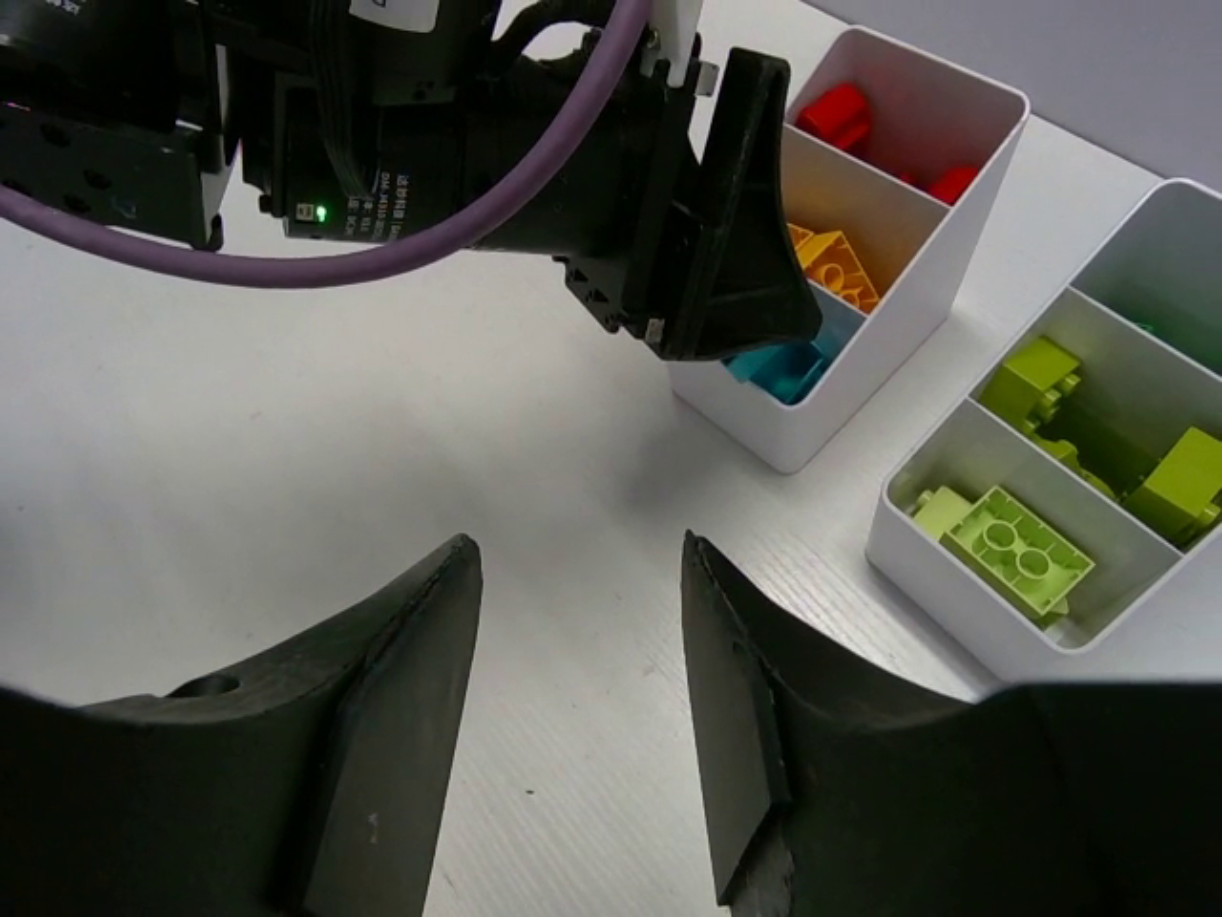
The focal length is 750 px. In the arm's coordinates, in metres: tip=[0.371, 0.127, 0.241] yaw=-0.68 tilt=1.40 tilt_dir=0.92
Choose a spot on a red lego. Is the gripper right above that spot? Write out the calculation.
Red lego: at (833, 119)
Going straight down, the gripper lands at: (673, 740)
Offset right in the image ≈ 0.095 m
Offset up in the image ≈ 0.258 m
Image right, in the arm's axes = (cos(yaw), sin(yaw)) = (cos(-0.68), sin(-0.68)) = (0.778, -0.629)
Image up, in the arm's axes = (-sin(yaw), cos(yaw)) = (0.629, 0.778)
Move = offset right * image right + offset up * image up = 0.095 * (0.778, -0.629) + 0.258 * (0.629, 0.778) = (0.236, 0.141) m
Goal = tip + move = (0.371, 0.127) + (0.236, 0.141) = (0.607, 0.268) m
Distance to move = sqrt(0.236^2 + 0.141^2) = 0.275 m
Lined up (within 0.02 m)? 0.275 >= 0.02, so no
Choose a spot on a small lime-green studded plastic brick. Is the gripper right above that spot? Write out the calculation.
Small lime-green studded plastic brick: at (1024, 392)
Going straight down, the gripper lands at: (673, 740)
Offset right in the image ≈ 0.151 m
Offset up in the image ≈ 0.112 m
Image right, in the arm's axes = (cos(yaw), sin(yaw)) = (cos(-0.68), sin(-0.68)) = (0.778, -0.629)
Image up, in the arm's axes = (-sin(yaw), cos(yaw)) = (0.629, 0.778)
Move = offset right * image right + offset up * image up = 0.151 * (0.778, -0.629) + 0.112 * (0.629, 0.778) = (0.188, -0.008) m
Goal = tip + move = (0.371, 0.127) + (0.188, -0.008) = (0.559, 0.119) m
Distance to move = sqrt(0.188^2 + (-0.008)^2) = 0.188 m
Lined up (within 0.02 m)? 0.188 >= 0.02, so no
